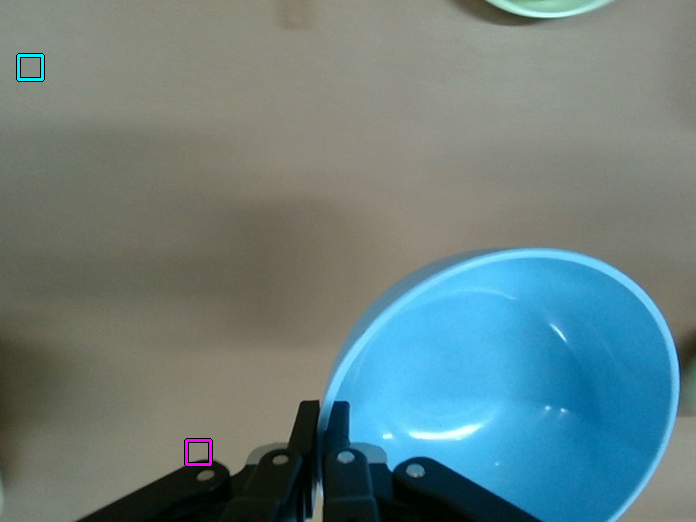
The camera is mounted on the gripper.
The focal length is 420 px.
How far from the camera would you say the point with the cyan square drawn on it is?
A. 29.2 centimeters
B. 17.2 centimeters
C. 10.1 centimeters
A.
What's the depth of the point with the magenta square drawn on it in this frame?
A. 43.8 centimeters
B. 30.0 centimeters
A.
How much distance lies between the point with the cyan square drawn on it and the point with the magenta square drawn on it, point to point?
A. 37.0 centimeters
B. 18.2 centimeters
A.
